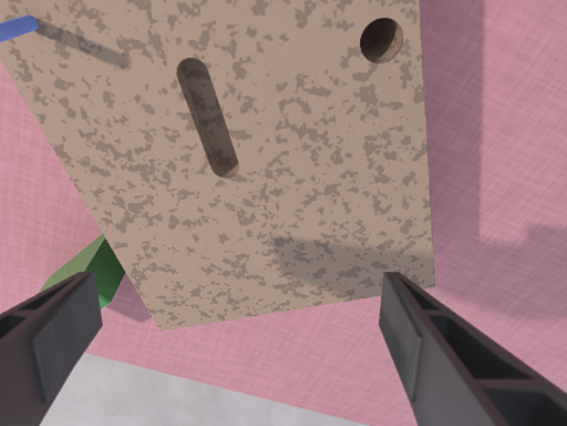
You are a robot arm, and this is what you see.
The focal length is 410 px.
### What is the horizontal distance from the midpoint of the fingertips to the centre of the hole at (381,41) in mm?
72 mm.

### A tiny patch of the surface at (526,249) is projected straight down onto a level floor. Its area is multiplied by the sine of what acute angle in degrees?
90°.

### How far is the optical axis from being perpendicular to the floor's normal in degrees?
57°.

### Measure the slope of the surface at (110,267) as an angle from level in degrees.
90°.

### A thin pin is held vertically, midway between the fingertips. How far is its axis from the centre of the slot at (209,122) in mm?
35 mm.

